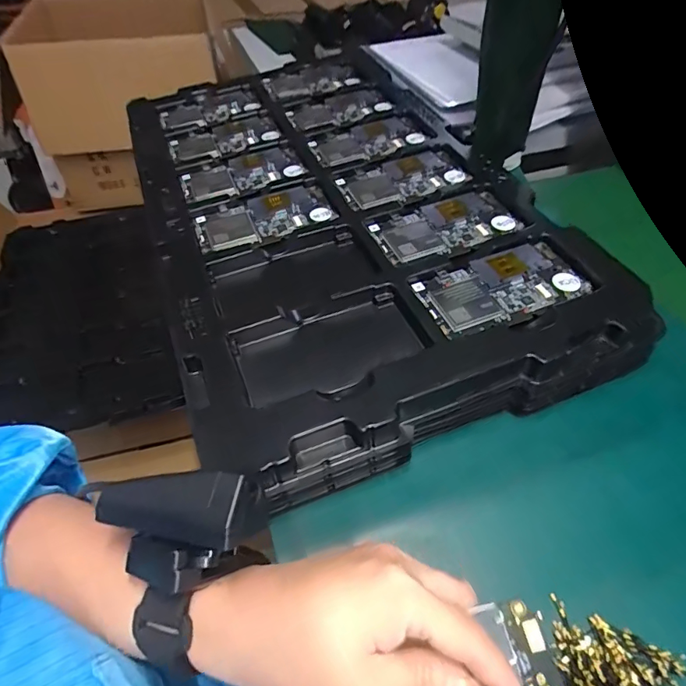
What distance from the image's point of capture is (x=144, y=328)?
2.484 feet

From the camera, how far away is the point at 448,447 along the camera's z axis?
0.311 m

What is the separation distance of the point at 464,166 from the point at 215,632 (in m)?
0.451

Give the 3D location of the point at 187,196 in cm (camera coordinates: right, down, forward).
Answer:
(-15.9, -14.9, 46.9)

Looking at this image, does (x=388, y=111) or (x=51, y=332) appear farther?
(x=51, y=332)

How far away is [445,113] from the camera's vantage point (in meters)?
0.554

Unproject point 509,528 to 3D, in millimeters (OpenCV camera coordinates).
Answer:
(102, 113, 282)

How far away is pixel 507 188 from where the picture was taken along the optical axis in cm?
43.1

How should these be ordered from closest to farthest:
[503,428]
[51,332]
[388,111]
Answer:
1. [503,428]
2. [388,111]
3. [51,332]

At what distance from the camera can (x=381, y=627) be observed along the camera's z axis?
18.0cm

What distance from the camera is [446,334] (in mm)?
330

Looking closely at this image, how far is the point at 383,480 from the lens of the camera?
0.993ft

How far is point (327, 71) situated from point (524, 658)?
66.4 centimetres

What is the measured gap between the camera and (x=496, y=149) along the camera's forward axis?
0.493 metres

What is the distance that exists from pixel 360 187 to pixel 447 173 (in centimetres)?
8.9

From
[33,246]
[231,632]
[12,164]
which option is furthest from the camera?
[12,164]

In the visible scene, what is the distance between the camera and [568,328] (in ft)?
1.044

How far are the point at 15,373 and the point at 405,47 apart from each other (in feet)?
2.546

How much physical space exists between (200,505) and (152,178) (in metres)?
0.415

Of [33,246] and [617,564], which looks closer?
[617,564]

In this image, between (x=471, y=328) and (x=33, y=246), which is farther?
(x=33, y=246)

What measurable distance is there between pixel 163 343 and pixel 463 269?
544mm

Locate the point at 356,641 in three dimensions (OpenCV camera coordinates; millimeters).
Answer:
(5, 117, 180)
